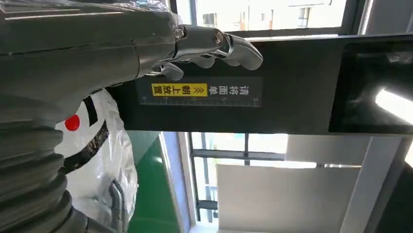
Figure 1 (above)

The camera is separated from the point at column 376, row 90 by 285mm.
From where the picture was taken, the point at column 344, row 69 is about 283mm away.
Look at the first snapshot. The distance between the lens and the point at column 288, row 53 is 290mm.
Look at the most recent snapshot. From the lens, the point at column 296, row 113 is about 319mm away.
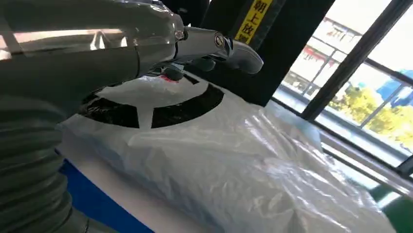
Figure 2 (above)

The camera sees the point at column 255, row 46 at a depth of 292mm.
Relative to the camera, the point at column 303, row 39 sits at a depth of 266mm.
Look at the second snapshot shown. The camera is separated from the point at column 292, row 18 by 264mm.
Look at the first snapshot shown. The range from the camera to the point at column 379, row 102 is 291mm.
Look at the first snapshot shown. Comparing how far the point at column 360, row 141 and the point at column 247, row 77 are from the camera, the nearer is the point at column 247, row 77.
